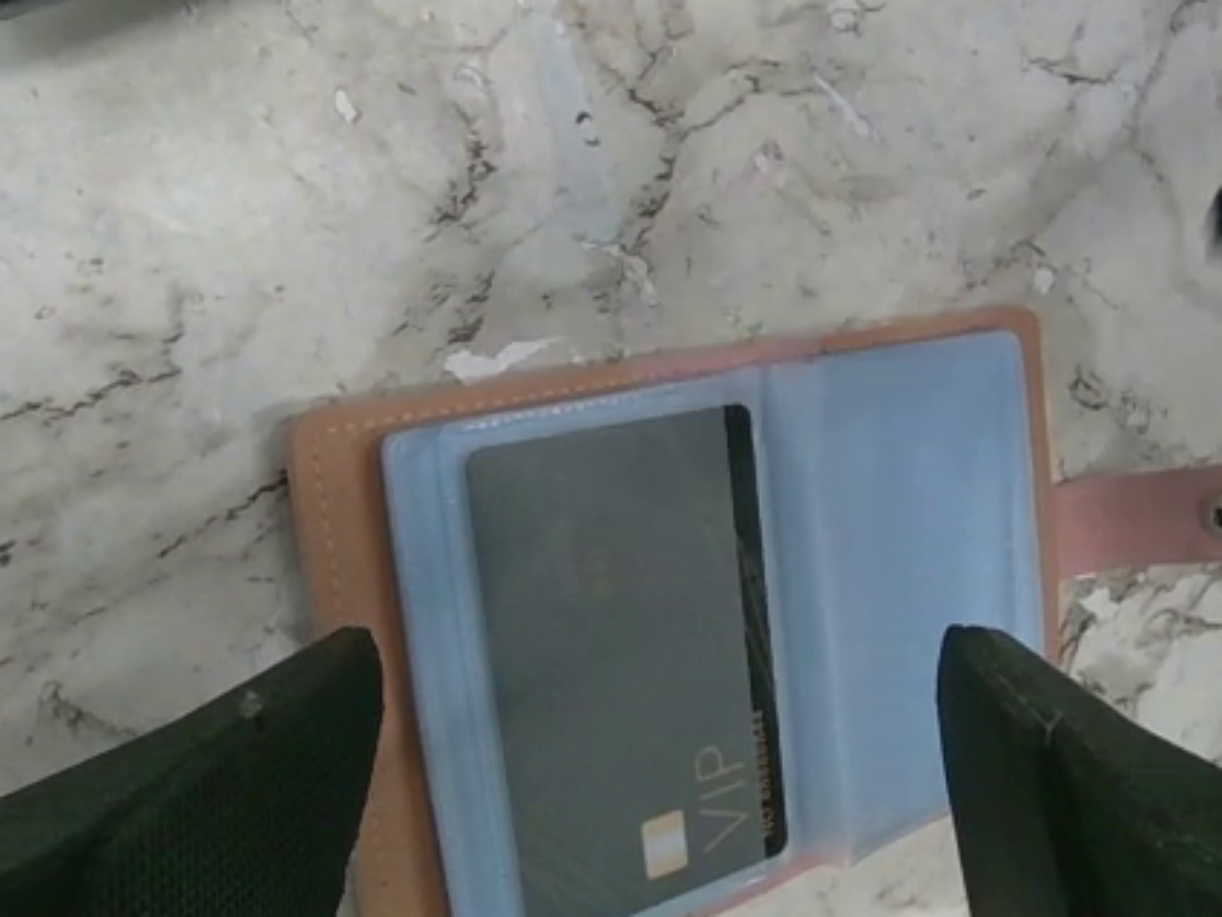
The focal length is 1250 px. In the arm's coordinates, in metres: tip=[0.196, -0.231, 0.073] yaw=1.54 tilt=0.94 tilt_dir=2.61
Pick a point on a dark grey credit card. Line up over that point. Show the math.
Dark grey credit card: at (619, 671)
Going straight down, the gripper lands at: (477, 593)
Error right in the image ≈ 0.026 m
Error up in the image ≈ -0.016 m
Image right, in the arm's axes = (cos(yaw), sin(yaw)) = (cos(1.54), sin(1.54)) = (0.031, 1.000)
Image up, in the arm's axes = (-sin(yaw), cos(yaw)) = (-1.000, 0.031)
Move = error right * image right + error up * image up = 0.026 * (0.031, 1.000) + (-0.016) * (-1.000, 0.031) = (0.017, 0.026) m
Target = tip + move = (0.196, -0.231) + (0.017, 0.026) = (0.213, -0.205) m
Length of the move = sqrt(0.017^2 + 0.026^2) = 0.031 m
Lined up to begin with (within 0.02 m)? 0.031 >= 0.02, so no
